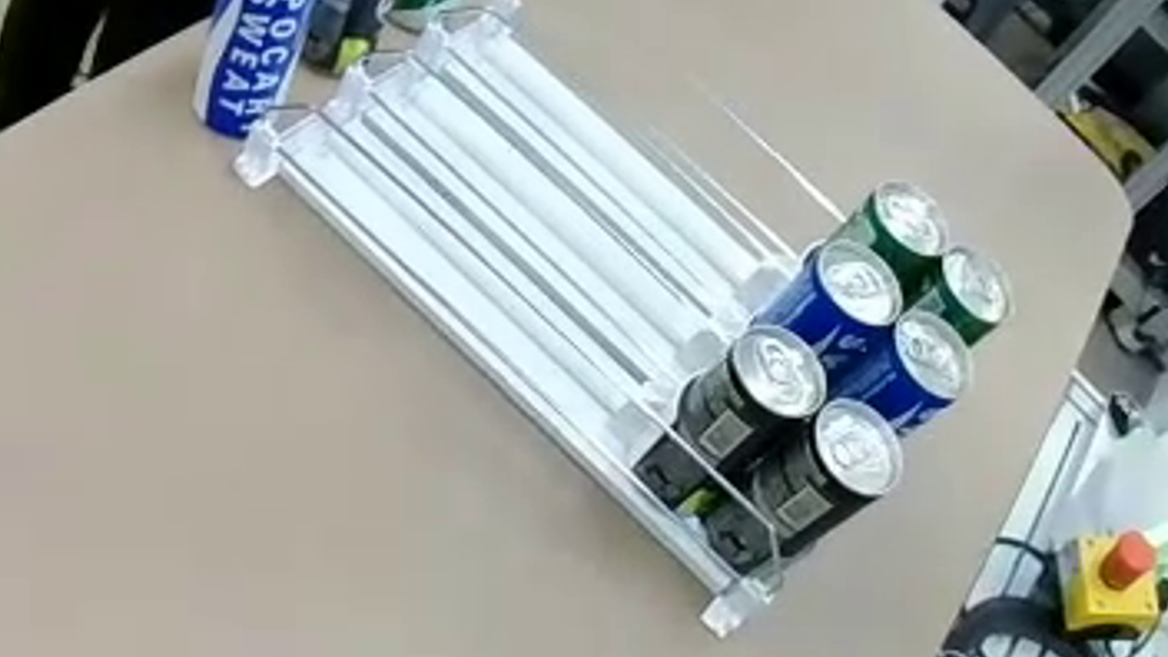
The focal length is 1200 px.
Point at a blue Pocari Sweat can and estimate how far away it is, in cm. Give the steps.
Position in the image: (844, 303)
Endpoints: (801, 273), (882, 343)
Span in pixels = sqrt((882 - 801)^2 + (343 - 273)^2) = 107 px
Actual span: about 5.5 cm
Depth = focal length * actual span / span in pixels = 1200 * 5.5 / 107 = 61.7 cm
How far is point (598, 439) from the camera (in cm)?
66.0
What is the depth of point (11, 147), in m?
0.614
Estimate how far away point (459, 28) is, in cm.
76.7
